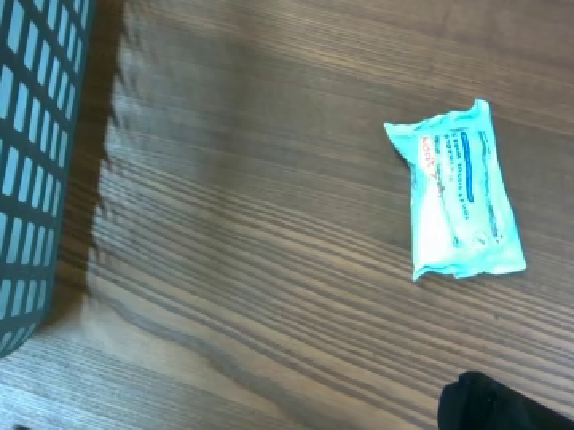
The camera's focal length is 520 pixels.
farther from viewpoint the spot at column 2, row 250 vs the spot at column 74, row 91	spot at column 74, row 91
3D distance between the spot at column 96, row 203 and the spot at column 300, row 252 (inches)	6.7
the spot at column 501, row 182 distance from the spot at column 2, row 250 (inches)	13.1
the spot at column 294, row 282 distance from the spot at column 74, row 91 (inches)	8.7
